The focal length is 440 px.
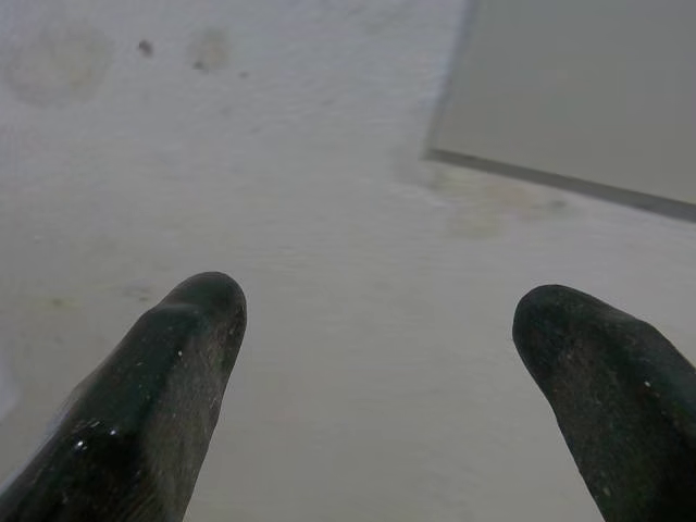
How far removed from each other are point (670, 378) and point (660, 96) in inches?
9.46

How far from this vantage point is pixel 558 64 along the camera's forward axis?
0.24 m

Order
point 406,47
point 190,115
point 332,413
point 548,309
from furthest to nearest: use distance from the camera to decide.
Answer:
point 332,413, point 190,115, point 406,47, point 548,309

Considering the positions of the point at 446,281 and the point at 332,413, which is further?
the point at 332,413

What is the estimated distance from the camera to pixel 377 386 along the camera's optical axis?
1.202 feet

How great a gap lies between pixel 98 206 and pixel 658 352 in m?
0.33

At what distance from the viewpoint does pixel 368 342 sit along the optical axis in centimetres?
34.6

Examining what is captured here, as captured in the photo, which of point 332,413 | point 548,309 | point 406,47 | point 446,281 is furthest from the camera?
point 332,413

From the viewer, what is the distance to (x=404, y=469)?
411 millimetres

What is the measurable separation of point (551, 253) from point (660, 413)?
0.25 metres

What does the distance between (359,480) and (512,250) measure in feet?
0.90

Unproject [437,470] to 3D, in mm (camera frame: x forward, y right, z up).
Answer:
(407, 80, -194)

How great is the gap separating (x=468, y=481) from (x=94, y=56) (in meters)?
0.45

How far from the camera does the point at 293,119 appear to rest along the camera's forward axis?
0.885ft

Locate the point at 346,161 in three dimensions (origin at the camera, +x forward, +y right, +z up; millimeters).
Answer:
(279, -3, 62)

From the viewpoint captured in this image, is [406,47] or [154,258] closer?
[406,47]

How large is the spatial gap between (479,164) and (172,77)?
193 millimetres

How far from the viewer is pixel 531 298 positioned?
9.8 centimetres

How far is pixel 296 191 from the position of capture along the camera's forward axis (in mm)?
292

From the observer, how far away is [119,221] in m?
0.32

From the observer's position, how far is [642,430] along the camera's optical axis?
0.210ft

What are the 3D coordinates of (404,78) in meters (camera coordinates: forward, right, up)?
(0.252, 0.030, 0.104)

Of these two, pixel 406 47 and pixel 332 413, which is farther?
pixel 332 413
